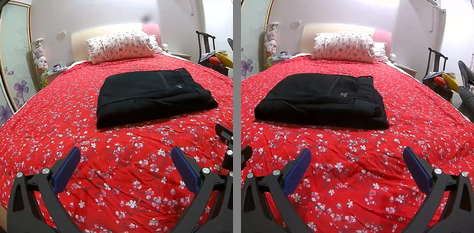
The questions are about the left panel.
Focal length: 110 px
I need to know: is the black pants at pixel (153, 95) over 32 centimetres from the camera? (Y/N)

N

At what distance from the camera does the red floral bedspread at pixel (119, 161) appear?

13.9 centimetres

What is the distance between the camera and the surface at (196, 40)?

140.6 centimetres

